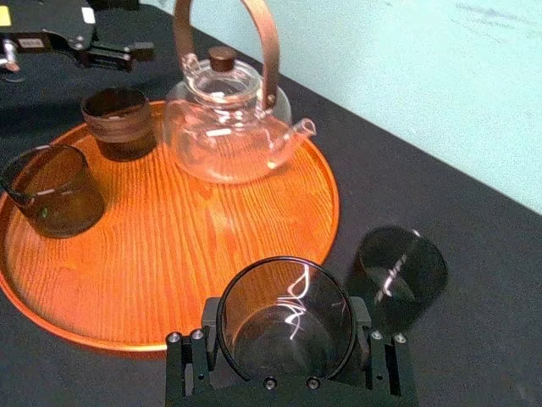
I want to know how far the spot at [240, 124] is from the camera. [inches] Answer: The camera is 13 in from the spot at [240, 124].
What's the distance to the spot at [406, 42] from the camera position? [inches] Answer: Roughly 15 in from the viewpoint.
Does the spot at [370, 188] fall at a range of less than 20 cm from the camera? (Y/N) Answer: N
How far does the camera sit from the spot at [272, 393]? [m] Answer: Around 0.12 m.
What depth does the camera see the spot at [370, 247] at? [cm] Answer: Roughly 27 cm from the viewpoint.
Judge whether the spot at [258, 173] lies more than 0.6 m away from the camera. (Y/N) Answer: N
